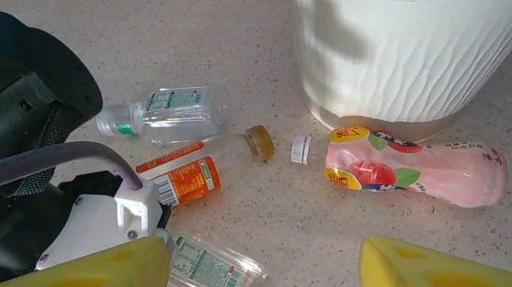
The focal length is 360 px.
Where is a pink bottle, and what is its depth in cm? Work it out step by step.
Location: (465, 174)
Edges: (291, 149), (506, 180)
Apparent size = √((506 − 291)² + (180 − 149)²) = 217 px
Real size ≈ 20.7 cm
Depth = focal length × real size / apparent size = 360 × 20.7 / 217 = 34.3 cm
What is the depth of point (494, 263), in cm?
34.9
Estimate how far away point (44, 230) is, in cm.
22.3
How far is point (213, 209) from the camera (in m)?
0.408
